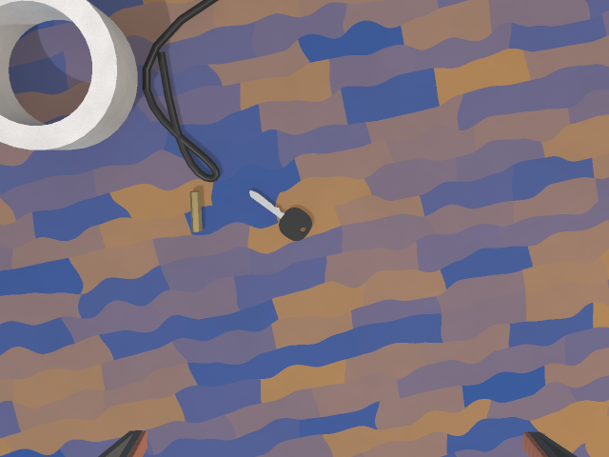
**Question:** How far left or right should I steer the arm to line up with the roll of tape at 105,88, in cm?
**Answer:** 13.1 to the left

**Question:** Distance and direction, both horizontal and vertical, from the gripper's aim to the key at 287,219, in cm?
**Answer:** 1.5 to the left, 1.1 up

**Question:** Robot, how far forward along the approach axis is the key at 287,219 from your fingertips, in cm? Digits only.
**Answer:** 27.8

